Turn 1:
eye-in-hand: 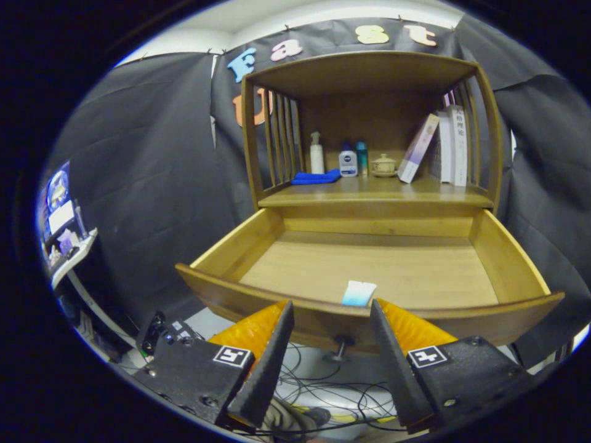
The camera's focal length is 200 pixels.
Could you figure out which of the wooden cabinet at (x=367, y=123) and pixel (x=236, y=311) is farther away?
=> The wooden cabinet at (x=367, y=123)
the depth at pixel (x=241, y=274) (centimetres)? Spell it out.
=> Thirty-seven centimetres
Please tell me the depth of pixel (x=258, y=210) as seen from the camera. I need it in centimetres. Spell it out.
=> Forty-seven centimetres
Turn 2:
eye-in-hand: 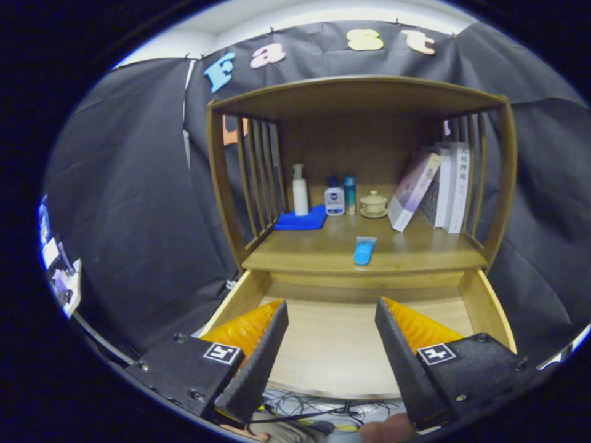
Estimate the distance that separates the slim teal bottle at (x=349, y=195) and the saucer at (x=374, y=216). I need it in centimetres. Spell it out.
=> Eleven centimetres
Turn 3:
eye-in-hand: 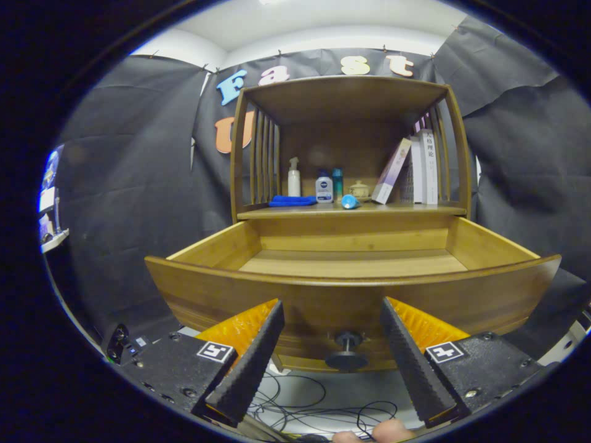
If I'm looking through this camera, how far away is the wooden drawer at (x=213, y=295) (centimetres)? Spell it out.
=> Seventeen centimetres
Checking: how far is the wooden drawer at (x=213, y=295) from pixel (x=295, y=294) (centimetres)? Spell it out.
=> Nine centimetres
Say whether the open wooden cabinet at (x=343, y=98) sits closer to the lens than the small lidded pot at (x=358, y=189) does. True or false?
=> True
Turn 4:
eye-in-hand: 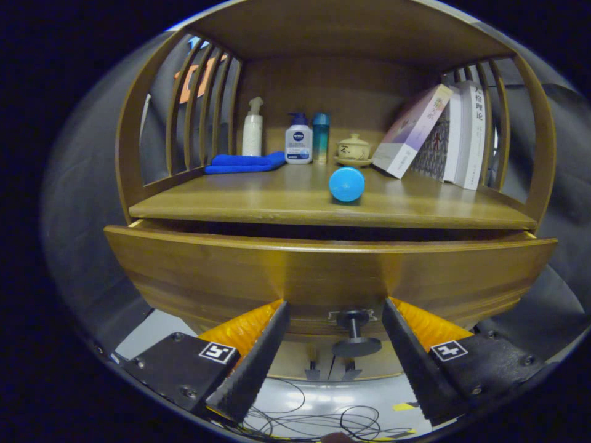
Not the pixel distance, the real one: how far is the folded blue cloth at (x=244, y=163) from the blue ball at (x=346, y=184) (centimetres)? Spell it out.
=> Twenty-four centimetres
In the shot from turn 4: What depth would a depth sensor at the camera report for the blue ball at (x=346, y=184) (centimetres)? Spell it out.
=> Sixteen centimetres
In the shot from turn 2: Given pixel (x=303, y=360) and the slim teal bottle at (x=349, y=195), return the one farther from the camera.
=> The slim teal bottle at (x=349, y=195)
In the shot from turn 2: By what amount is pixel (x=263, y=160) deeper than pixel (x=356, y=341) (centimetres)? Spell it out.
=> Twenty-three centimetres
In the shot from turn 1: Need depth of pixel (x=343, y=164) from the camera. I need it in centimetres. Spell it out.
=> Sixty-three centimetres
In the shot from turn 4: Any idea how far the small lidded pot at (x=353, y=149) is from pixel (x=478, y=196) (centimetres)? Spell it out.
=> Twenty-six centimetres
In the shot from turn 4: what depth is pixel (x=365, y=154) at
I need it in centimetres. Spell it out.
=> Thirty-seven centimetres
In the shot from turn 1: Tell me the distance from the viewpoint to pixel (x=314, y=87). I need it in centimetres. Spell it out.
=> Forty-nine centimetres
